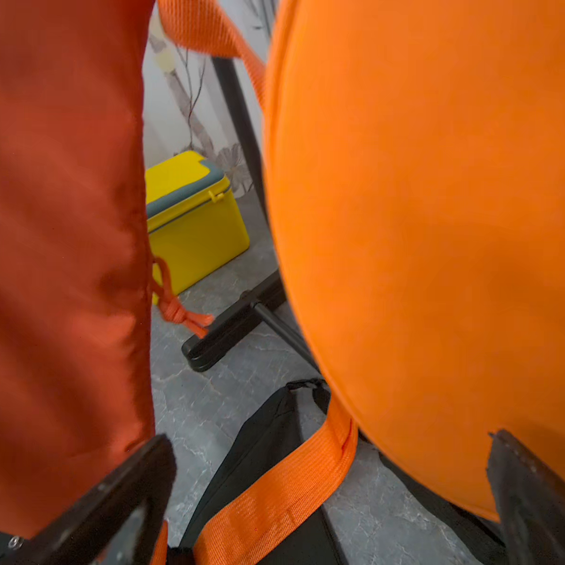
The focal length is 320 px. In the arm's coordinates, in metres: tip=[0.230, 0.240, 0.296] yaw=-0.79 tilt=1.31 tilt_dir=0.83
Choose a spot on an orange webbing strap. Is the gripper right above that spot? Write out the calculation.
Orange webbing strap: at (275, 504)
Going straight down, the gripper lands: below the image
Gap right in the image: about -0.096 m
Gap up in the image: about 0.058 m
Image right, in the arm's axes = (cos(yaw), sin(yaw)) = (cos(-0.79), sin(-0.79)) = (0.704, -0.710)
Image up, in the arm's axes = (-sin(yaw), cos(yaw)) = (0.710, 0.704)
Move = gap right * image right + gap up * image up = -0.096 * (0.704, -0.710) + 0.058 * (0.710, 0.704) = (-0.026, 0.109) m
Goal = tip + move = (0.230, 0.240) + (-0.026, 0.109) = (0.204, 0.349) m
Distance to move = sqrt((-0.026)^2 + 0.109^2) = 0.112 m
Lined up (within 0.02 m)? 0.112 >= 0.02, so no
